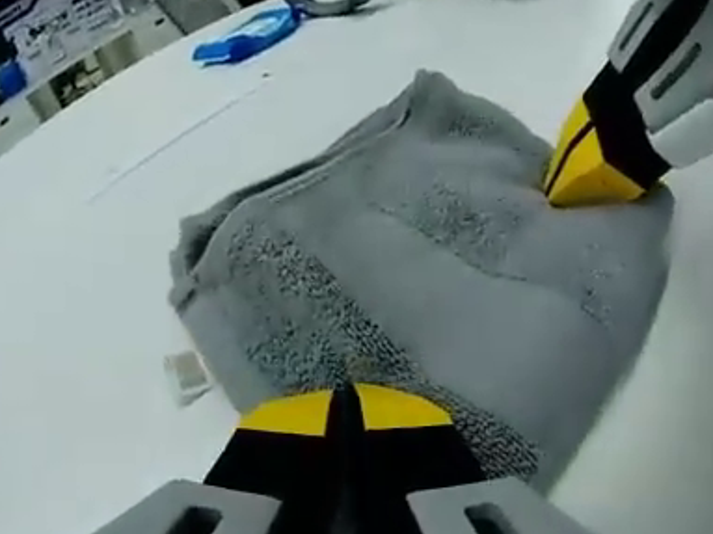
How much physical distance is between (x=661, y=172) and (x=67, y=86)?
5.659 meters

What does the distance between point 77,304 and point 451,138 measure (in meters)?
0.253

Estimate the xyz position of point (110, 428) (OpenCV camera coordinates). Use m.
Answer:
(-0.116, 0.083, 0.152)

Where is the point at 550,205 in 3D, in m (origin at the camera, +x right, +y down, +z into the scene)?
(0.084, -0.024, 0.155)

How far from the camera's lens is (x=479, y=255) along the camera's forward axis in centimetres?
14.3

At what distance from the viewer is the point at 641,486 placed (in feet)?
0.304

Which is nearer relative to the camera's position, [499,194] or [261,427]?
[261,427]

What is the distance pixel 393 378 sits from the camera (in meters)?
0.119

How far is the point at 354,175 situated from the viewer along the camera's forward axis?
0.178m

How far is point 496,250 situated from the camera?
0.143 m

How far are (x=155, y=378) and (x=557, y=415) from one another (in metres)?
0.169

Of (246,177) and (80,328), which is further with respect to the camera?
(246,177)

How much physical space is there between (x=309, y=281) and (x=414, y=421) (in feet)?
0.211

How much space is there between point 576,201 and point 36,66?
3438 mm

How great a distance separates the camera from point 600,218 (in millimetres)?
139

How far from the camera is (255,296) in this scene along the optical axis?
0.140 metres

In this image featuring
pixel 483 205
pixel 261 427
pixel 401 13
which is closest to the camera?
pixel 261 427

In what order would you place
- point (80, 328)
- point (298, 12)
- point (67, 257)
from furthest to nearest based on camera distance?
point (298, 12) > point (67, 257) > point (80, 328)

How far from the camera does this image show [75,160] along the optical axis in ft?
1.296

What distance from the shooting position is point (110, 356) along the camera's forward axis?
18.2 cm

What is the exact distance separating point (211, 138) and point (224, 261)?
0.732ft

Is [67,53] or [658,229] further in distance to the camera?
[67,53]

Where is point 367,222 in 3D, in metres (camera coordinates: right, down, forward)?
(0.004, -0.018, 0.157)
